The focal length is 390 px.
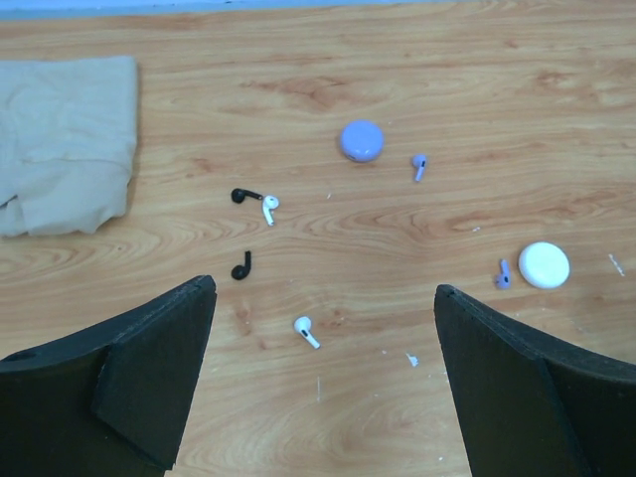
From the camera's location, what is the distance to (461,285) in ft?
1.315

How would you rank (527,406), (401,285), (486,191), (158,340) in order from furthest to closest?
1. (486,191)
2. (401,285)
3. (158,340)
4. (527,406)

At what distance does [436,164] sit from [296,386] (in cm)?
28.9

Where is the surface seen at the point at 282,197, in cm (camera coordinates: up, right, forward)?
(4.9, -4.5, 42.7)

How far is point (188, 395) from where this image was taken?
12.4 cm

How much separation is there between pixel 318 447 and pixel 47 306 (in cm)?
29.1

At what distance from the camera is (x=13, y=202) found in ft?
1.170

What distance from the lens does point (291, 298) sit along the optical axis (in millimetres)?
387

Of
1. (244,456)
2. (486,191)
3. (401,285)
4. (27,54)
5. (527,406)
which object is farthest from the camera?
(27,54)

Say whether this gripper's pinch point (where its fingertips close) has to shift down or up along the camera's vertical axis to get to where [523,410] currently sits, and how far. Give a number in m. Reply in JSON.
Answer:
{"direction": "down", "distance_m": 0.018}

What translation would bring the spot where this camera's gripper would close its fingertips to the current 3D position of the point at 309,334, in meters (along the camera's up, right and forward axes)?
(-0.069, -0.013, 0.218)

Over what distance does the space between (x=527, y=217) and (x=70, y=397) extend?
0.460 meters

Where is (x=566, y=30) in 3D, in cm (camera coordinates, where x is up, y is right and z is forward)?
(30.1, 34.5, 54.5)

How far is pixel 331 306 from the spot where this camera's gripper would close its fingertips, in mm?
242

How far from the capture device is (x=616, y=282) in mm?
410

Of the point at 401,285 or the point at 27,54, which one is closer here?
the point at 401,285

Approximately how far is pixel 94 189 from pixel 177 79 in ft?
0.623

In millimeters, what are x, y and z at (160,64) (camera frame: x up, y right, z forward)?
(225, -207, 486)

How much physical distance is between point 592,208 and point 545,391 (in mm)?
460

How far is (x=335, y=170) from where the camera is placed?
1.451 ft

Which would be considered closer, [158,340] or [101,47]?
[158,340]

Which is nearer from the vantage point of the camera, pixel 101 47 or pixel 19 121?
pixel 19 121

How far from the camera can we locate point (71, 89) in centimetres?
43.6

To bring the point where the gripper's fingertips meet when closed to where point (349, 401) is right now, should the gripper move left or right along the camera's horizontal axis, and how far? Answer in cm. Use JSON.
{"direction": "right", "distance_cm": 2.4}

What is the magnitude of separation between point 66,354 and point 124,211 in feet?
1.190

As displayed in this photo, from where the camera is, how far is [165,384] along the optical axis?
107mm

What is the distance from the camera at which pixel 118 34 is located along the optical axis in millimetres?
500
